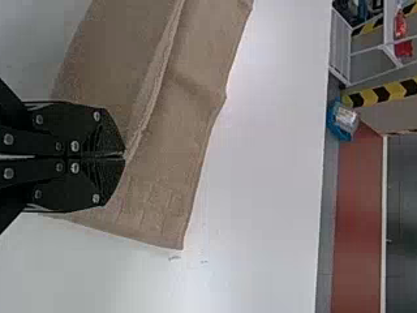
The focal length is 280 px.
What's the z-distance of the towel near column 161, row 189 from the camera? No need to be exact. Roughly 34 centimetres.
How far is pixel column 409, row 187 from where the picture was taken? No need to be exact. Roughly 311 centimetres.
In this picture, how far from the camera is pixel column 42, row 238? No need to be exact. Roughly 27 centimetres.
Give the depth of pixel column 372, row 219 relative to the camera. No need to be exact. Roughly 244 centimetres.
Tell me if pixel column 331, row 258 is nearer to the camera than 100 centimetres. No.
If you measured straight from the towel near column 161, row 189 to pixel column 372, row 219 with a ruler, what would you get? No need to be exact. Roughly 263 centimetres.
